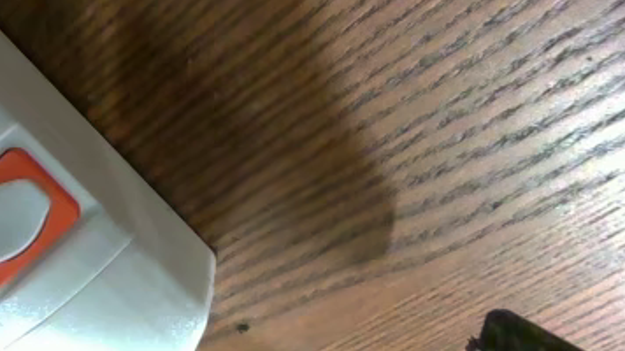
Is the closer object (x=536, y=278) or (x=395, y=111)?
(x=395, y=111)

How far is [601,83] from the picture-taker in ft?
0.35

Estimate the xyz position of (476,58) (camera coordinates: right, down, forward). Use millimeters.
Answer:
(28, -20, 103)

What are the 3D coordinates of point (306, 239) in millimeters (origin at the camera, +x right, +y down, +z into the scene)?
(-2, 13, 119)

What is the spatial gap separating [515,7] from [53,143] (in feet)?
0.26

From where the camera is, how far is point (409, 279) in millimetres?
126

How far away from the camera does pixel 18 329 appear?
0.303 ft

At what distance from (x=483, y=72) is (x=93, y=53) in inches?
2.71

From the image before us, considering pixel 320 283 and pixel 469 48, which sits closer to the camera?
pixel 469 48

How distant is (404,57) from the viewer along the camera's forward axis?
0.334ft

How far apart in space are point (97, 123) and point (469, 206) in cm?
7.3

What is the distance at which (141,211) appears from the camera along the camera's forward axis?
0.10 metres

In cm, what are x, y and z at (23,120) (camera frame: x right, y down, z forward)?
(-4.5, -0.8, 8.2)

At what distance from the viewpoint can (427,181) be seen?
0.376 ft

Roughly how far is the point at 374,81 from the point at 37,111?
58mm

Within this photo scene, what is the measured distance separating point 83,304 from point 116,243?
13 mm

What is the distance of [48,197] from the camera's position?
85 millimetres

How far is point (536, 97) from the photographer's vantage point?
10.8cm

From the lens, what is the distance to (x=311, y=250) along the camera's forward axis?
4.75 inches

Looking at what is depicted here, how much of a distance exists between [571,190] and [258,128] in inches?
2.37

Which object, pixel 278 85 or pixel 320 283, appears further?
pixel 320 283
